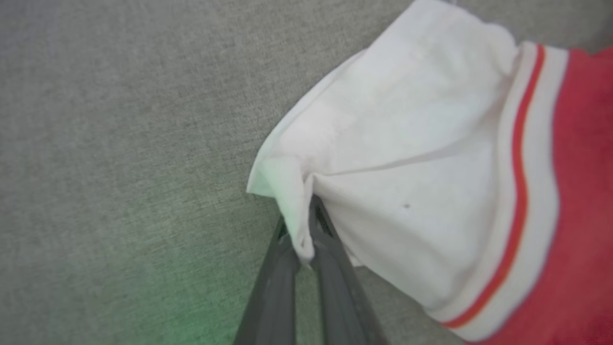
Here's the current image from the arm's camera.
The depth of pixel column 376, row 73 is 0.10 metres.
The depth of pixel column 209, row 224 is 0.09 metres.
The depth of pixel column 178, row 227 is 0.09 metres.
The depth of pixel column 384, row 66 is 0.10 metres.
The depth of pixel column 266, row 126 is 0.09 metres.
